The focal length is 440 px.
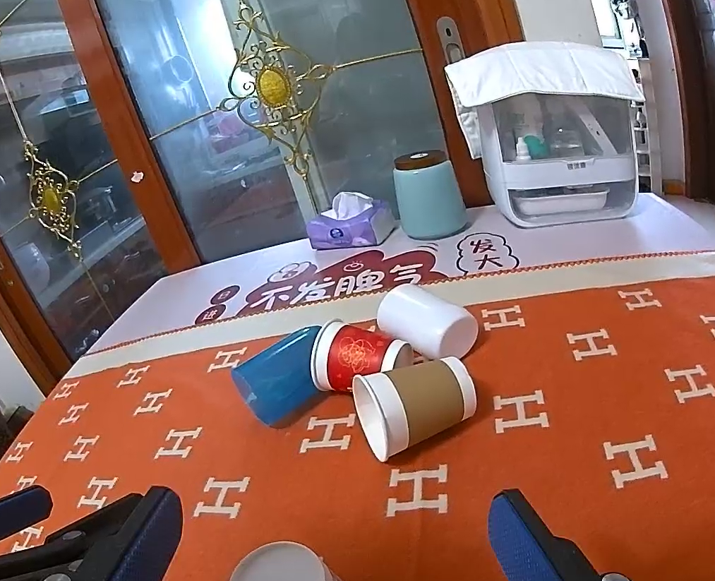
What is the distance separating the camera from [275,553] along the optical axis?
0.623ft

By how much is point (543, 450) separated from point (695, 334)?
0.241 meters

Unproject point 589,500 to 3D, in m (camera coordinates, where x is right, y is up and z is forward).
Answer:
(0.168, -0.139, 0.252)

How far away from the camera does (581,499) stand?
0.254 m

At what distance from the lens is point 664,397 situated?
309 mm

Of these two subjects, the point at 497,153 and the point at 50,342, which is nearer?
the point at 497,153

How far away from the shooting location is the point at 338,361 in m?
0.392

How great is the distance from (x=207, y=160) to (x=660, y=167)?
3932 mm

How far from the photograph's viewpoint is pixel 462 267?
61.4 cm

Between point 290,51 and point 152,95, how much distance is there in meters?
0.319

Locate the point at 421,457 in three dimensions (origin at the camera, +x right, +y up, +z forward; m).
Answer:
(0.053, -0.132, 0.331)

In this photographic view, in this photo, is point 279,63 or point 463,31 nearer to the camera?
point 463,31

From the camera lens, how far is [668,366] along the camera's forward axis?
34.0 centimetres

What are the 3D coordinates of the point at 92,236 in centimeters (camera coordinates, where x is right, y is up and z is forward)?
(-74.5, 19.0, 107.9)

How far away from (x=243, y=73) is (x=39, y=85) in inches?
28.45

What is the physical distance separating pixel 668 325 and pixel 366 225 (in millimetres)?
508

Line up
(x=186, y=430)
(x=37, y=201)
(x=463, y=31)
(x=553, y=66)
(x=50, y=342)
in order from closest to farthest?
(x=186, y=430)
(x=553, y=66)
(x=463, y=31)
(x=37, y=201)
(x=50, y=342)

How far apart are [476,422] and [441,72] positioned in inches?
26.78

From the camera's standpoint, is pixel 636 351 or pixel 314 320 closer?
pixel 636 351

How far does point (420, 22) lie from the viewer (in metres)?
0.723

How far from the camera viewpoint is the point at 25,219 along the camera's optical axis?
3.386 feet

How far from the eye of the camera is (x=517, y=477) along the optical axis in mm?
288

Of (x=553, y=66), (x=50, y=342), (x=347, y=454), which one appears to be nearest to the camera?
(x=347, y=454)
